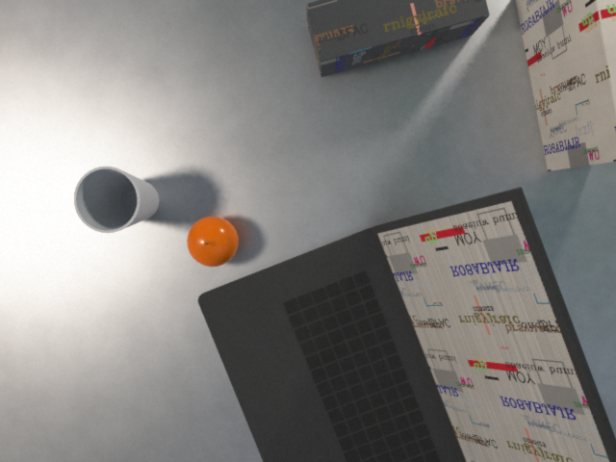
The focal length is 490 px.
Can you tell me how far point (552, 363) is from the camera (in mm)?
455

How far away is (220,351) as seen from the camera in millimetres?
631

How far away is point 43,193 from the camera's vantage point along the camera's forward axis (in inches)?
25.16

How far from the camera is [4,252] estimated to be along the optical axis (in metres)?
0.65

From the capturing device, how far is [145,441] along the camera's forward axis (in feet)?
2.14

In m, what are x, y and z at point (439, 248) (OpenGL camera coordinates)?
(0.141, -0.019, -0.527)

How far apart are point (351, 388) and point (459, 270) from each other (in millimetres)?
220

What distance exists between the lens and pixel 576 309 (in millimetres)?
626

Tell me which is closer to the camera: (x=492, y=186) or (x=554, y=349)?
(x=554, y=349)

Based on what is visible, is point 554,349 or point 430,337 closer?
point 554,349

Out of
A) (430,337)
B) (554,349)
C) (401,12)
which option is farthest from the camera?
(430,337)

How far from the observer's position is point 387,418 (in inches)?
24.70

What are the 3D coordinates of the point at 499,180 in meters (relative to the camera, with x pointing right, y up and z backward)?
(0.241, 0.063, -0.620)

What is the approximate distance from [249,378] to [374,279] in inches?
8.01

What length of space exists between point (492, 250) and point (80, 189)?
1.431 feet

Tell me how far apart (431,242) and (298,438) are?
0.31m

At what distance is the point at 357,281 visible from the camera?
0.62m
